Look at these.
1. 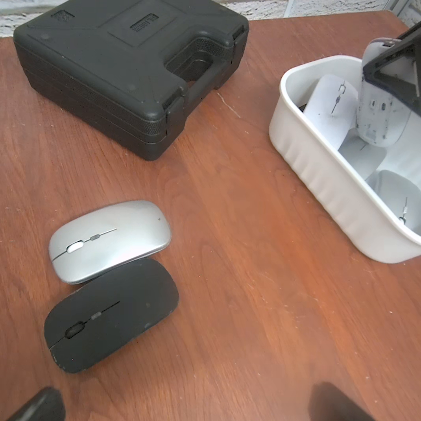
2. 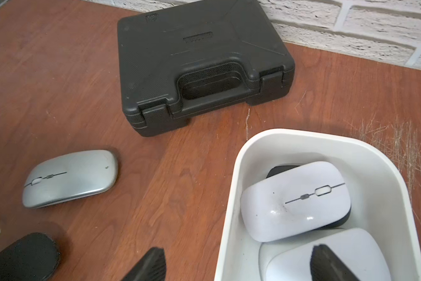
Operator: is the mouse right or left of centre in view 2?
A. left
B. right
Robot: A
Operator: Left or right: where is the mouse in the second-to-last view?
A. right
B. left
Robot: B
